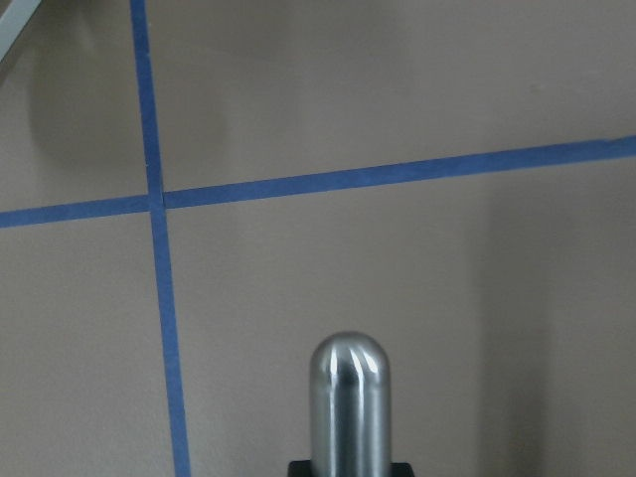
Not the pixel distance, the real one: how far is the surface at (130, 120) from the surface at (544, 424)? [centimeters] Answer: 27.3
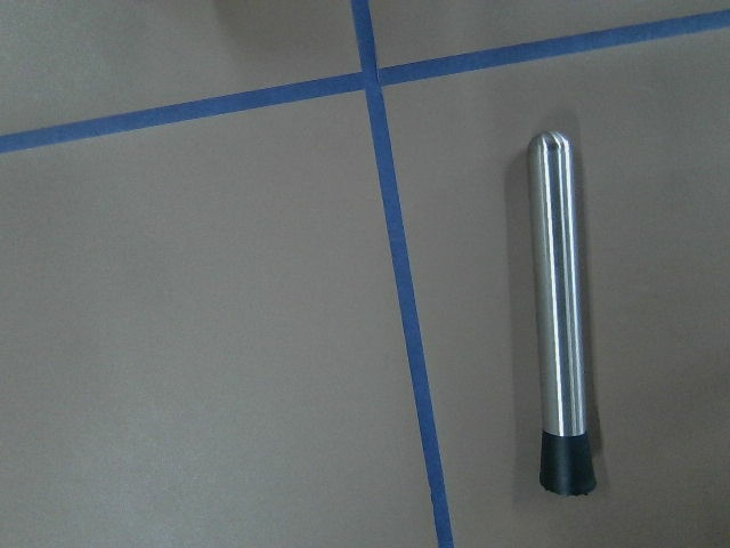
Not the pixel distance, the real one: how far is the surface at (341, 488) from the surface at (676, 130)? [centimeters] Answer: 29.6
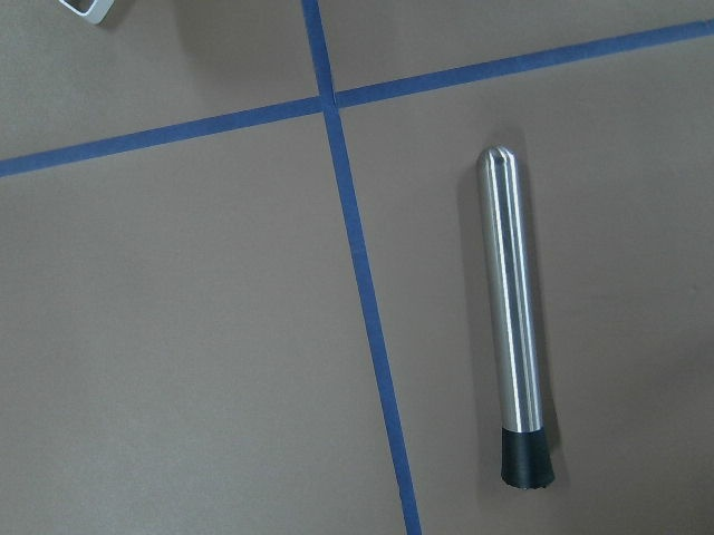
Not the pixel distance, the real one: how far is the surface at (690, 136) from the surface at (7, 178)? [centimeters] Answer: 42.6
